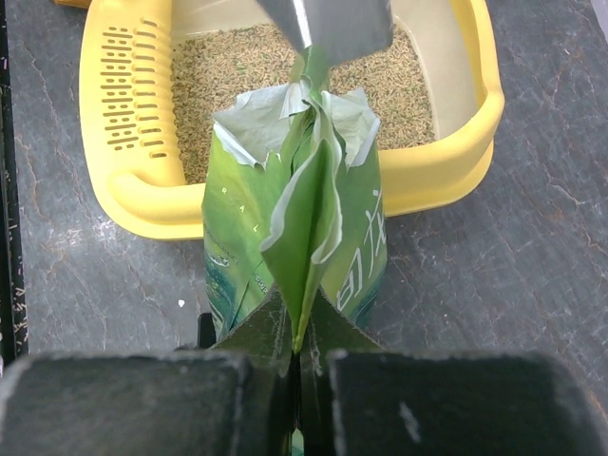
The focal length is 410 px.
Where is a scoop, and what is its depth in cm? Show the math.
Position in the image: (347, 26)
Opposite edges: (283, 33), (392, 33)
Apparent span = 392 − 283 = 109 px
Physical span ≈ 5.2 cm
Depth = focal length × physical span ÷ apparent span = 410 × 5.2 ÷ 109 = 19.6 cm
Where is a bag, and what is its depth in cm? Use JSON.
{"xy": [294, 218], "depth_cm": 10.8}
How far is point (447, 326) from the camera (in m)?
0.42
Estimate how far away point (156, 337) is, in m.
0.40
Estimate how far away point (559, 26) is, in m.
0.50
